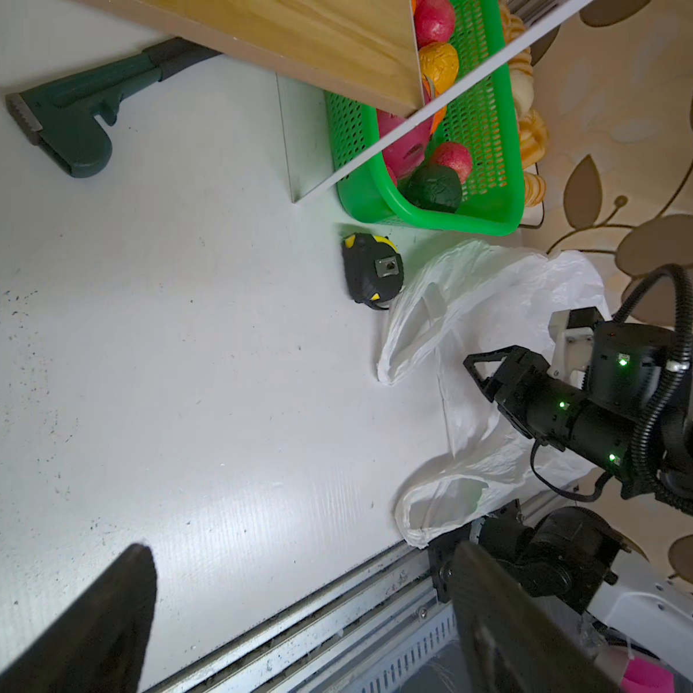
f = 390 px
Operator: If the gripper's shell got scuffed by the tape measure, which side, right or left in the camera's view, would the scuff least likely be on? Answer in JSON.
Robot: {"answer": "left"}
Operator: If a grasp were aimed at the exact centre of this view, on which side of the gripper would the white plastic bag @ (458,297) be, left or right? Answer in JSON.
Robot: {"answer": "right"}
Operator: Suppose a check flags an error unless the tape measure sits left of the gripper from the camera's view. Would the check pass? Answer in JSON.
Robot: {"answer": "no"}
